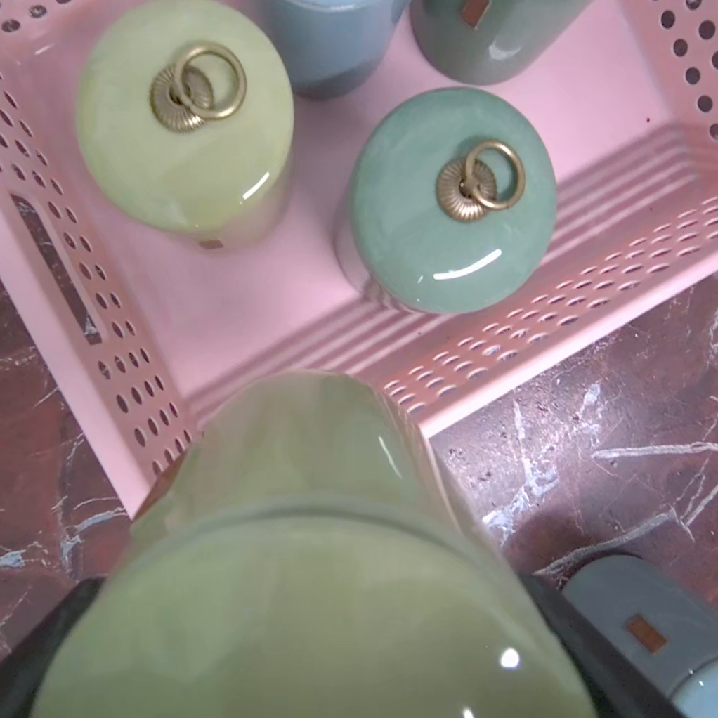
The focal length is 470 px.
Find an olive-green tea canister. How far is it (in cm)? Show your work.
Position in the image: (186, 88)
Edges: (77, 110), (291, 131)
Apparent span = √((291 - 77)² + (131 - 110)²) = 215 px
Actual span ≈ 7.7 cm
Distance from the camera = focal length · actual span / apparent span = 470 · 7.7 / 215 = 16.8 cm
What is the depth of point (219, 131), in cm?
16.5
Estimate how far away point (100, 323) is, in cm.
21.3
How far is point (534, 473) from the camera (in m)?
0.274
